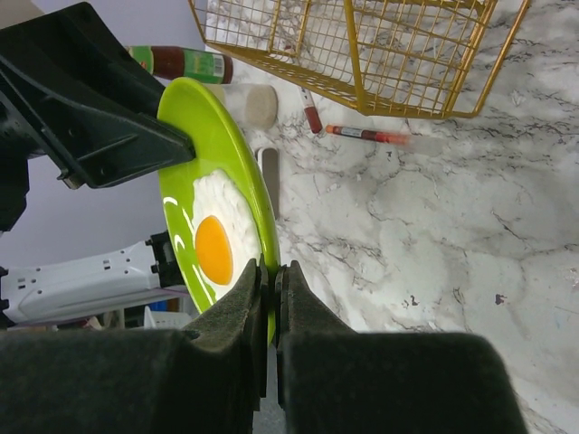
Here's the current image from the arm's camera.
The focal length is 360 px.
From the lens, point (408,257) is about 32.5 centimetres away.
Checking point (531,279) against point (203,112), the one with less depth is point (203,112).
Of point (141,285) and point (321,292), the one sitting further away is point (141,285).
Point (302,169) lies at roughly 45.3 centimetres from the camera.
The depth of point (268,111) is 48.2 centimetres.
